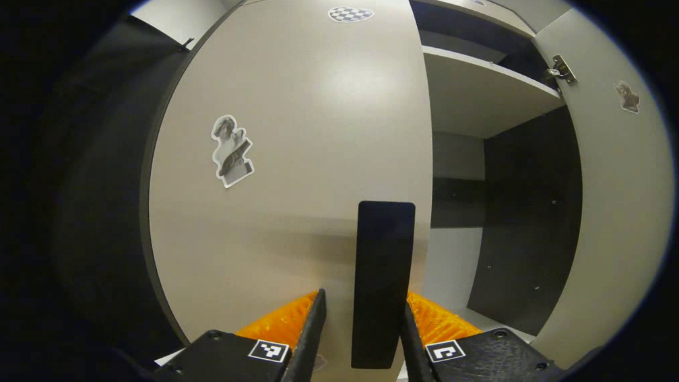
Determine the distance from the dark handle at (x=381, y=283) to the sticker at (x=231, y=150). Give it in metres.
0.141 metres.

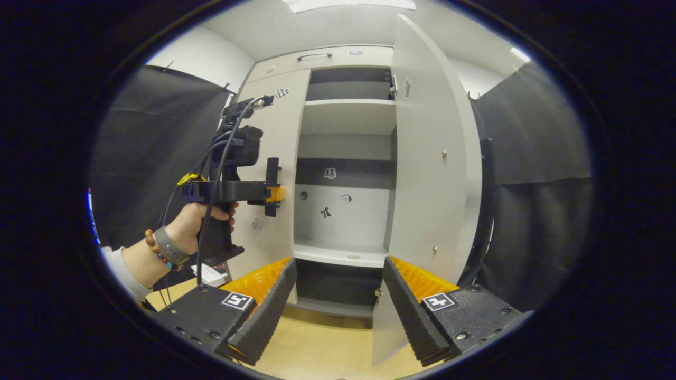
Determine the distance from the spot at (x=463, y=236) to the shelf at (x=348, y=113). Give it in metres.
0.456 metres.

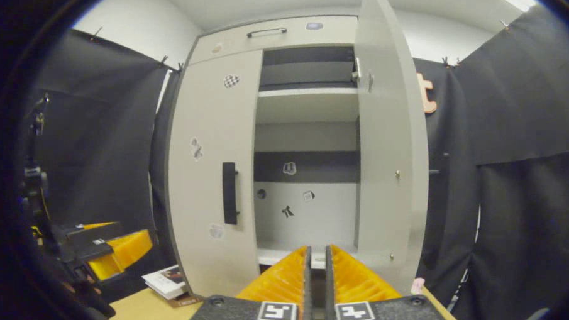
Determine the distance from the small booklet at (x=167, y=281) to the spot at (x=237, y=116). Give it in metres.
0.814 metres.

